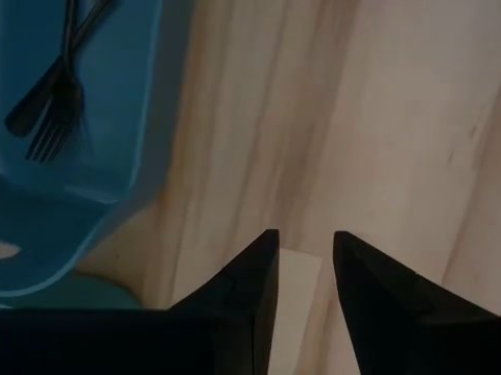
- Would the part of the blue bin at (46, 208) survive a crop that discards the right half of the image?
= yes
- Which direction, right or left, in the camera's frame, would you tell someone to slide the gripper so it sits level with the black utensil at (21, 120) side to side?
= left
